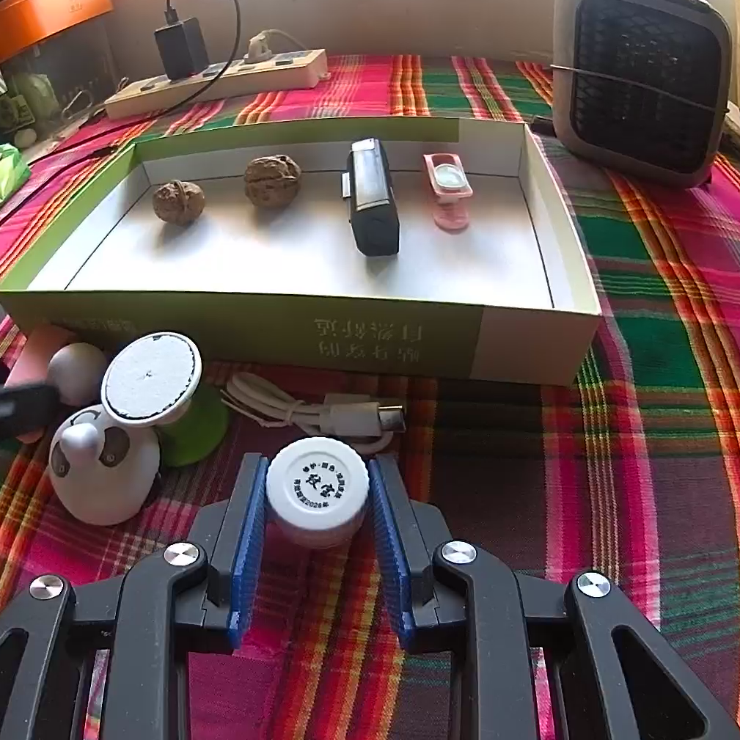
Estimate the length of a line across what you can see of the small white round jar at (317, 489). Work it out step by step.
Real size ≈ 3.0 cm
Edges: (317, 436), (317, 548)
Size in the image = 548 - 436 = 112 px
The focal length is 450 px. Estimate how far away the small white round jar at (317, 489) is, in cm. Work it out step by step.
Depth = focal length · real size / size in the image = 450 · 3.0 / 112 = 12.1 cm
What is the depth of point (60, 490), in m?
0.13
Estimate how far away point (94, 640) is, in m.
0.06
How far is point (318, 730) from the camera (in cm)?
8.6
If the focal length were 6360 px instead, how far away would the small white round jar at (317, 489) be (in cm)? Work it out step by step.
Depth = focal length · real size / size in the image = 6360 · 3.0 / 112 = 170.4 cm
